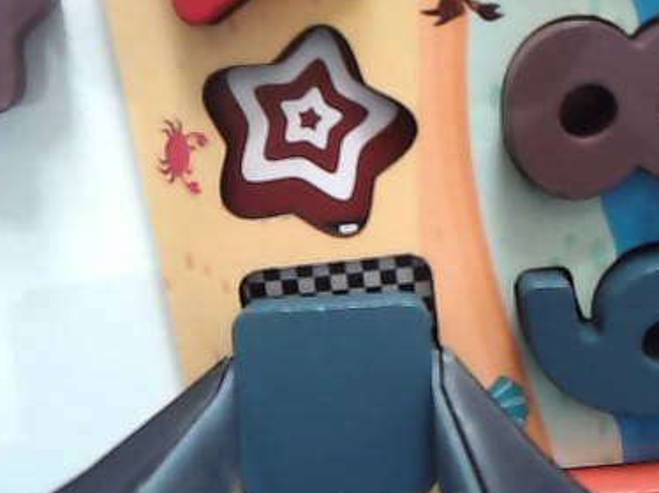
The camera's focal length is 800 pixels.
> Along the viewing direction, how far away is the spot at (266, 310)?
It's 12.0 centimetres away.
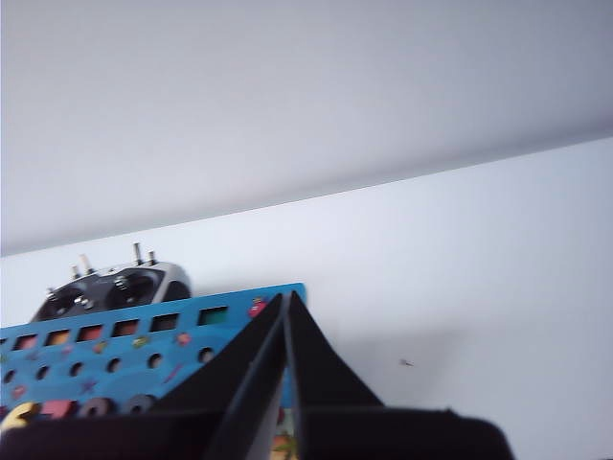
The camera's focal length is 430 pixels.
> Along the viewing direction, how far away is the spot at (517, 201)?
It's 45.5 centimetres away.
